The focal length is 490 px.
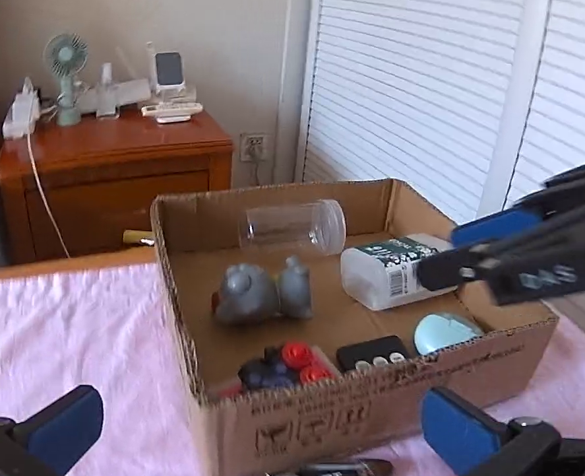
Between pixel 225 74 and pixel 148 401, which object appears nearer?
pixel 148 401

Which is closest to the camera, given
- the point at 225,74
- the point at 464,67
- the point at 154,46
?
the point at 464,67

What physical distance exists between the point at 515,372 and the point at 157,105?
951mm

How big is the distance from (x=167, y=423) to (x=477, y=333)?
23.4cm

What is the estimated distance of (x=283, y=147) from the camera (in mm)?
1475

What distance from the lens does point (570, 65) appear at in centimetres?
57.1

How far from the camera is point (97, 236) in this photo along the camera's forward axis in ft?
3.08

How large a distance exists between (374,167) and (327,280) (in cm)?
75.0

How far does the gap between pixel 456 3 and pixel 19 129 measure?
894 mm

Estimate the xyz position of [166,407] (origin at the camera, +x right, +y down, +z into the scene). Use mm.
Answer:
(-85, 114, 312)

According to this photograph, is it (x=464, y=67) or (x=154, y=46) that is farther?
(x=154, y=46)

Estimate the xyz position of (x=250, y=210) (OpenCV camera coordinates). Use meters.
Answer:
(-0.036, -0.024, 0.432)

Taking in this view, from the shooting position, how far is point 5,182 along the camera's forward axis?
2.625 ft

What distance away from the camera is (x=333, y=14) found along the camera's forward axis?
1.18m

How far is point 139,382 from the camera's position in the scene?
32.7cm

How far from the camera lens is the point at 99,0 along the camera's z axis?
3.463 ft

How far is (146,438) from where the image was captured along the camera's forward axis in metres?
0.29
